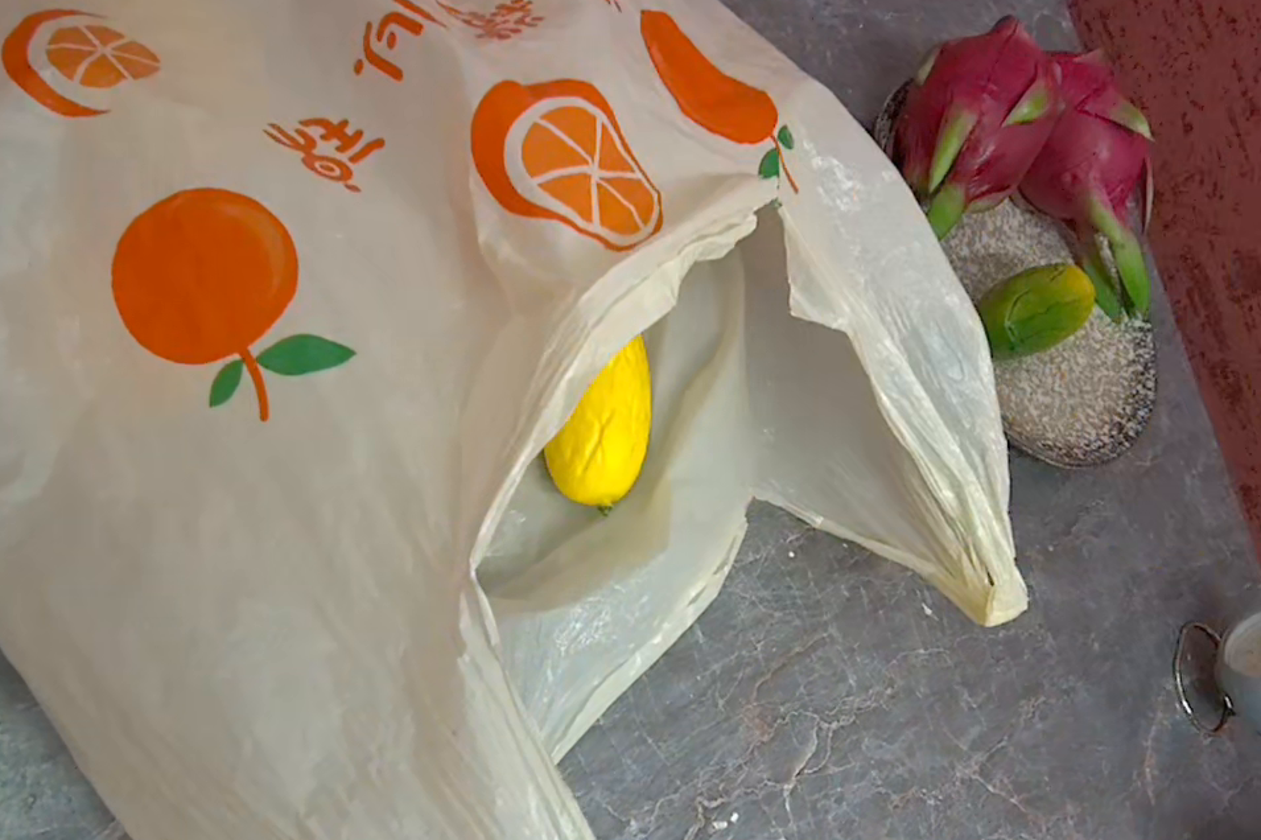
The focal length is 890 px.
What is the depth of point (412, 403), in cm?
20.7
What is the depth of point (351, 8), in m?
0.252
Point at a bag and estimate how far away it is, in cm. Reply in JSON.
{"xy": [205, 205], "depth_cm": 22.0}
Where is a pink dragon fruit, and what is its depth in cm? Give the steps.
Pixel: (980, 99)
Edges: (934, 53), (1016, 186)
Size in the image = sqrt((1016 - 934)^2 + (186 - 53)^2) = 156 px
Physical size: about 8.8 cm
Depth = focal length * physical size / size in the image = 890 * 8.8 / 156 = 50.2 cm
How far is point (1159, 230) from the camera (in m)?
0.808
